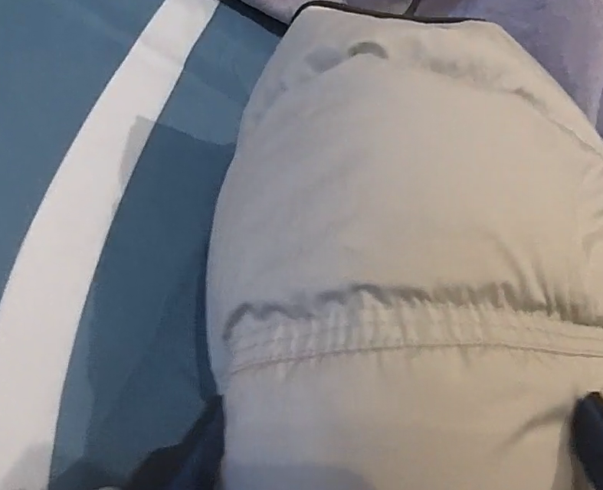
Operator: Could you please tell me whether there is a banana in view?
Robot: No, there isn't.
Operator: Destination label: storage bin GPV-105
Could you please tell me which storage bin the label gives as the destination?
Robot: GPV-105
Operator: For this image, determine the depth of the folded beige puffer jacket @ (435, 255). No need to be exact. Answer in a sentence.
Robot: Its depth is about 99 millimetres.
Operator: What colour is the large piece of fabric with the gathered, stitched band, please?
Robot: The fabric with the gathered band is beige.
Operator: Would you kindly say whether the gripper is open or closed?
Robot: It looks open.
